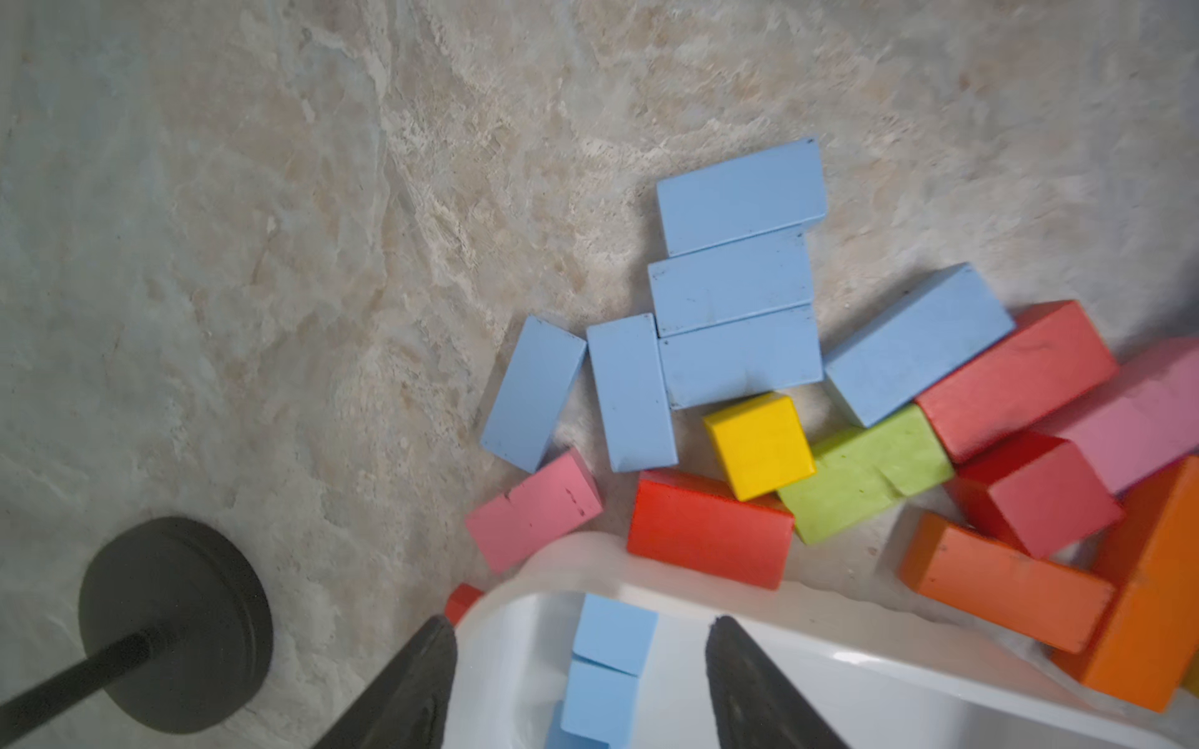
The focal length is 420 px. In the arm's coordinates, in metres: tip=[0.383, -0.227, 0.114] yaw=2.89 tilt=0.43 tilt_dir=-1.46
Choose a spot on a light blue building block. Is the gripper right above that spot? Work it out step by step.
Light blue building block: pixel (951, 318)
Going straight down, the gripper lands at: (617, 498)
Gap right in the picture: about 0.123 m
Gap up in the picture: about 0.072 m
Picture right, in the arm's axes = (cos(yaw), sin(yaw)) = (cos(2.89), sin(2.89)) = (-0.969, 0.249)
Picture up, in the arm's axes = (-sin(yaw), cos(yaw)) = (-0.249, -0.969)
Move = gap right * picture right + gap up * picture up = 0.123 * (-0.969, 0.249) + 0.072 * (-0.249, -0.969) = (-0.137, -0.039) m
New position = tip + move = (0.383, -0.227) + (-0.137, -0.039) = (0.246, -0.266) m
Distance to move = sqrt((-0.137)^2 + (-0.039)^2) = 0.142 m
Lined up (within 0.02 m)? 0.142 >= 0.02, so no
